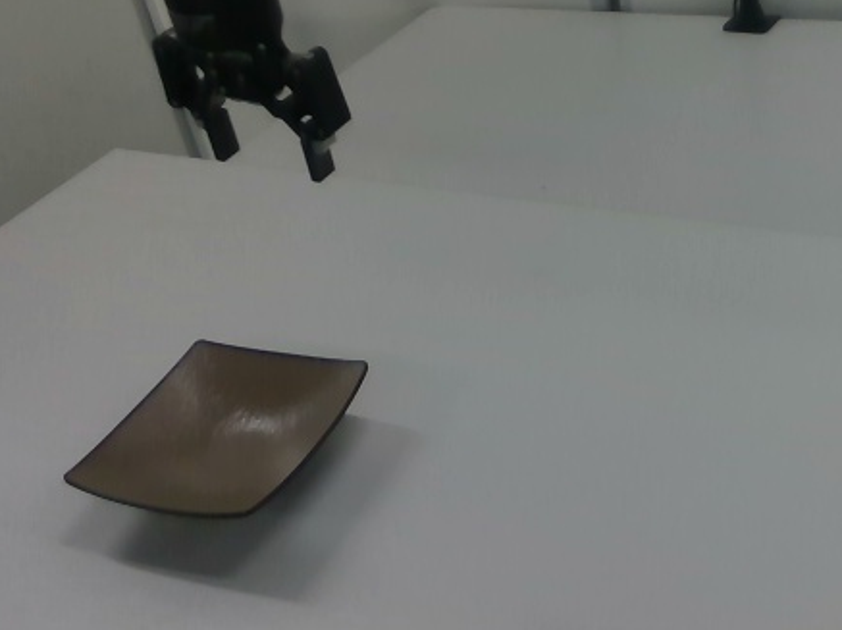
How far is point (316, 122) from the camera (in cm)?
83.5
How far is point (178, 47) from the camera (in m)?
0.86
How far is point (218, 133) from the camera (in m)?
0.90
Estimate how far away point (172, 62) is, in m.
0.87
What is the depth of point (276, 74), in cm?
82.7
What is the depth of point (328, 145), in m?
0.87
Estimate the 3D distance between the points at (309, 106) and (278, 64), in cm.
3.6
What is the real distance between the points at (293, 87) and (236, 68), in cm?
4.3
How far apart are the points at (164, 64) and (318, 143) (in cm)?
13.4
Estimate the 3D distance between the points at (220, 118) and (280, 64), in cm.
10.4
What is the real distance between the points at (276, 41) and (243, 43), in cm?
2.6
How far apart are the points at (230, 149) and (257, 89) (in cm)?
10.1
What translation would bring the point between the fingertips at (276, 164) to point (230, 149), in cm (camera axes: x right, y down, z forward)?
-4.0, -1.3, 1.4
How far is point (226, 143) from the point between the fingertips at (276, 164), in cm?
4.6
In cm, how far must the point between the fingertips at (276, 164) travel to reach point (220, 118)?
5.5
